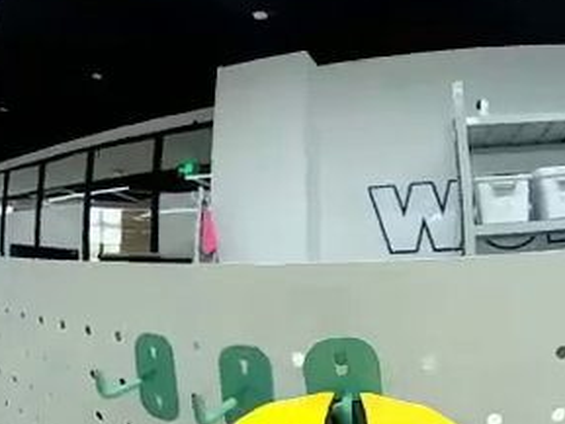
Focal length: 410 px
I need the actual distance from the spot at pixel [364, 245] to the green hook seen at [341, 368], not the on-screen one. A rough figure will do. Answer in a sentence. Measured point to point, the spot at pixel [364, 245] and the green hook seen at [341, 368] are 2.6 metres apart.
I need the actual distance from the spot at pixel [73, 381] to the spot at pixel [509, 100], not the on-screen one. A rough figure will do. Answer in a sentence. Measured point to point, the spot at pixel [73, 381] and the spot at pixel [509, 100] are 2.9 metres apart.
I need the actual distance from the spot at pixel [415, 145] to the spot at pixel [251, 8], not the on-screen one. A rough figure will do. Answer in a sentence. Measured point to point, the spot at pixel [415, 145] and the spot at pixel [251, 8] are 1.4 metres apart.
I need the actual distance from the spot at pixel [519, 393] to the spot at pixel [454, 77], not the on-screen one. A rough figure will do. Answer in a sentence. Measured point to point, the spot at pixel [519, 393] and the spot at pixel [454, 77] are 2.9 metres apart.
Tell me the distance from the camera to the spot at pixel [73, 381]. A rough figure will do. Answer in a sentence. Along the camera's viewing axis, the spot at pixel [73, 381] is 0.2 metres out.
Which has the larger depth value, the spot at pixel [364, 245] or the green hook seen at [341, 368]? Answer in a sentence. Between the green hook seen at [341, 368] and the spot at pixel [364, 245], the one that lies farther from the camera is the spot at pixel [364, 245].
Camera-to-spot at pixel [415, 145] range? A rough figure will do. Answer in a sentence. The distance between the lens and the spot at pixel [415, 145] is 2.6 metres.
